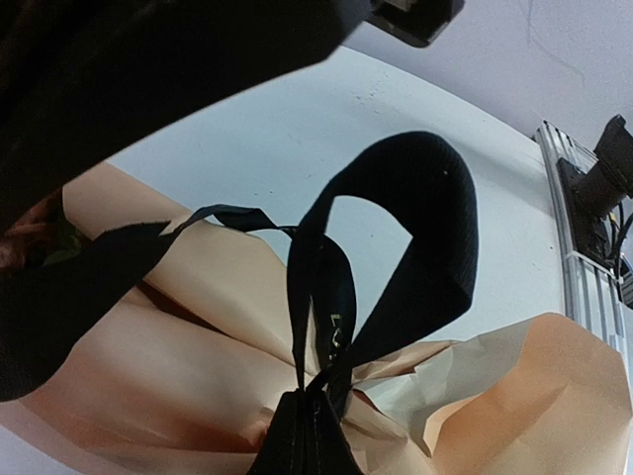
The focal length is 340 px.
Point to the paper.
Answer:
(148, 336)

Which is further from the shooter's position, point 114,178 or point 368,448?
point 114,178

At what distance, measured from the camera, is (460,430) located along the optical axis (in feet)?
0.412

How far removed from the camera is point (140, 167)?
10.56 inches

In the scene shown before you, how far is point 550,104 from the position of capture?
445mm

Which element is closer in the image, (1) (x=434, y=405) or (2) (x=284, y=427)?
(2) (x=284, y=427)

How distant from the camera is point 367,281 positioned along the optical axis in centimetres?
24.7

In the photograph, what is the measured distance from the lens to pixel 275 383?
0.418ft

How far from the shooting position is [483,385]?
125 mm

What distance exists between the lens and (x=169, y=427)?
0.114 meters

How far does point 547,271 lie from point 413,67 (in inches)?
15.20

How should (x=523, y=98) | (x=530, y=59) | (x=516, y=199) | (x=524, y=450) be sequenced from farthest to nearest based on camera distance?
(x=523, y=98), (x=530, y=59), (x=516, y=199), (x=524, y=450)

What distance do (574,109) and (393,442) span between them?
0.605 m

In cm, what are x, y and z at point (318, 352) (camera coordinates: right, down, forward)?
(0.5, 5.3, 14.0)

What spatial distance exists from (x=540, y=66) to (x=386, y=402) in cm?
55.7

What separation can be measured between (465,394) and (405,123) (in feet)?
1.122

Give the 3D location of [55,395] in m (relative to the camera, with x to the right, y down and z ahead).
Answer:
(-0.117, 0.076, 0.113)

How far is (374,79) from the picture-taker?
0.449 m
